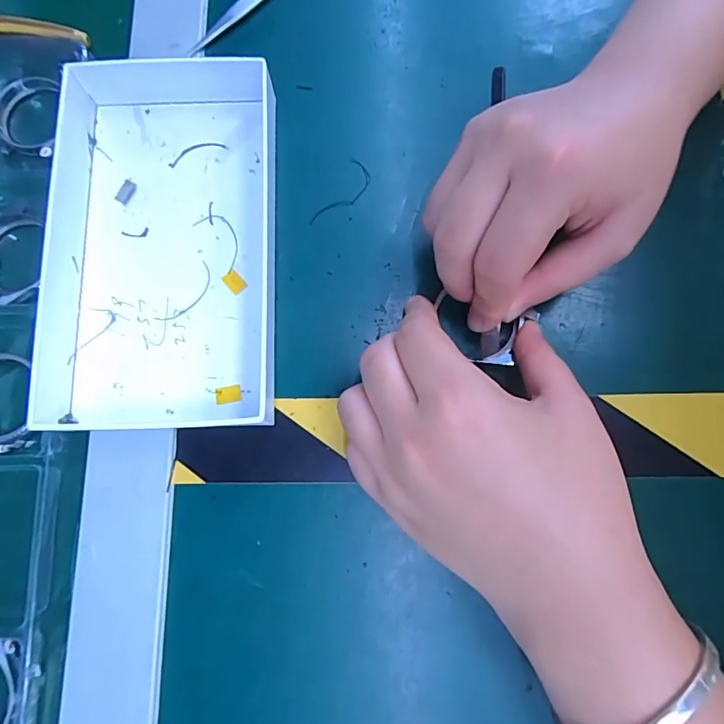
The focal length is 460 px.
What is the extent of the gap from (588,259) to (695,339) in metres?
0.084

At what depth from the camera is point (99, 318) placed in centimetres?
22.2

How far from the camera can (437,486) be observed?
0.531ft

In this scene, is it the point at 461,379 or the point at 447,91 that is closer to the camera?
the point at 461,379

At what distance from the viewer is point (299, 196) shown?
23.8 centimetres

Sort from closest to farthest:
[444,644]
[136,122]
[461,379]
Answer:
1. [461,379]
2. [444,644]
3. [136,122]

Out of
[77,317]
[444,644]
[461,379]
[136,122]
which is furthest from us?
[136,122]

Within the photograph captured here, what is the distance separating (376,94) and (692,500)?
10.13 inches

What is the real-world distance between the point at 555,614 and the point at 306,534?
0.106m

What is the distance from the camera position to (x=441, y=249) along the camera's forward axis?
0.187 meters

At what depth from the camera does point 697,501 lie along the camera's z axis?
0.695ft

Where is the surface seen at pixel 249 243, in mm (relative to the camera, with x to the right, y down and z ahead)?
(-56, -59, 230)

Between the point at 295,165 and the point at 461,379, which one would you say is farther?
the point at 295,165

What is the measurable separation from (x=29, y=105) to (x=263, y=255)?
0.536ft

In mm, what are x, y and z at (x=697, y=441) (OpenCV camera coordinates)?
(157, 37, 216)

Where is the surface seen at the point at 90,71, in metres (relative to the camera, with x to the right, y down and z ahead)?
(-0.131, -0.140, 0.222)

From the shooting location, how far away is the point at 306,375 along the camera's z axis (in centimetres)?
22.2

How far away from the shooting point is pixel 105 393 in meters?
0.215

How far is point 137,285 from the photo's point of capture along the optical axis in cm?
22.6

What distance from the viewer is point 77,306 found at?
220 mm

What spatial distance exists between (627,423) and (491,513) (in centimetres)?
10.6

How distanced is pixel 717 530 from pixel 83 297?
1.034 feet
